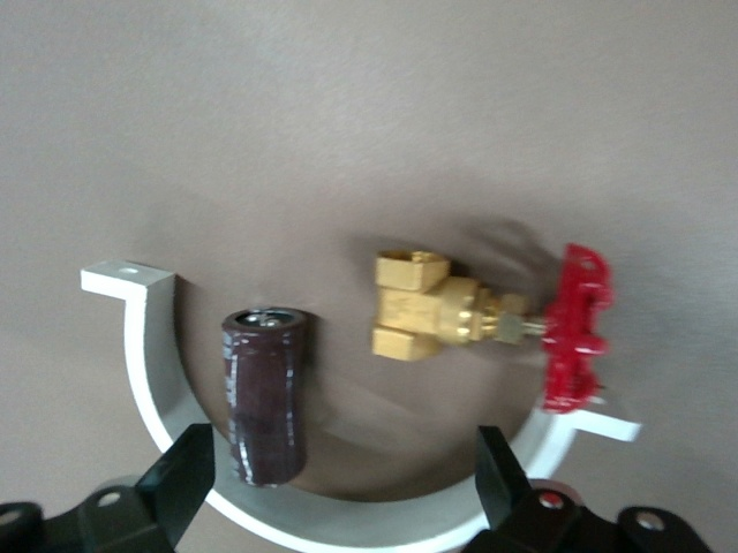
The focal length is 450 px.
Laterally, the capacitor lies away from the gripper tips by 2.7 centimetres to the left.
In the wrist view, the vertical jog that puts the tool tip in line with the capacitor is 2.3 centimetres up.
